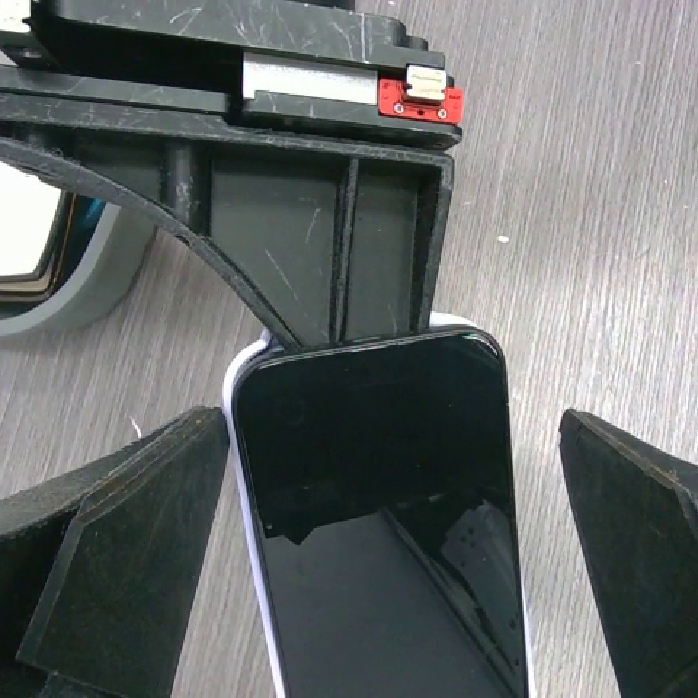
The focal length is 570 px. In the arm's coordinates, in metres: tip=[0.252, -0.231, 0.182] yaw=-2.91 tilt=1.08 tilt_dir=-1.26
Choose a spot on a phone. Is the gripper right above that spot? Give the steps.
Phone: pixel (374, 450)
Where the gripper would land: (394, 421)
Gap right in the image ≈ -0.004 m
Gap up in the image ≈ -0.007 m
Image right, in the arm's axes = (cos(yaw), sin(yaw)) = (cos(-2.91), sin(-2.91)) = (-0.973, -0.230)
Image up, in the arm's axes = (-sin(yaw), cos(yaw)) = (0.230, -0.973)
Move = gap right × image right + gap up × image up = -0.004 × (-0.973, -0.230) + (-0.007) × (0.230, -0.973) = (0.002, 0.008) m
New position = tip + move = (0.252, -0.231) + (0.002, 0.008) = (0.254, -0.223) m
Length of the move = √(0.002² + 0.008²) = 0.008 m
Lined up (within 0.02 m)? 0.008 < 0.02, so yes
